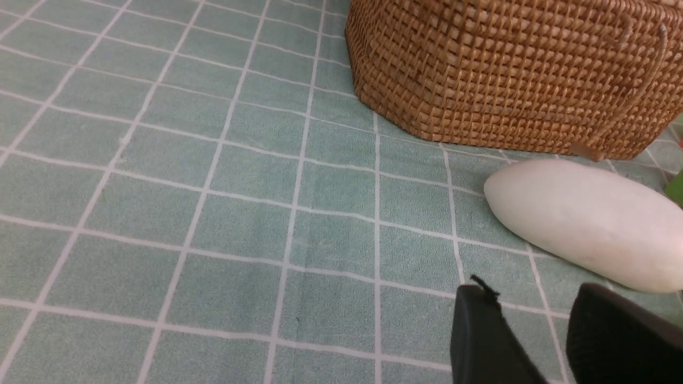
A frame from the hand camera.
how far apart the surface at column 125, row 341 and the surface at column 386, row 238
Round it.
approximately 14 centimetres
I wonder if the surface at column 125, row 341 is further away from the camera than the surface at column 159, row 197. Return a boolean.
false
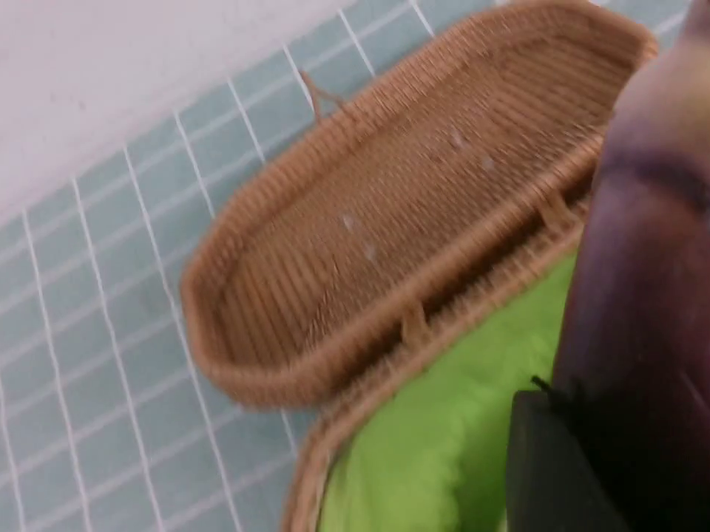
how far apart the surface at column 473, row 251 and the surface at column 353, row 354
Round it.
approximately 7 centimetres
I wonder if the surface at column 457, row 434 is further away from the camera than the surface at column 169, row 134. Return a boolean.
false
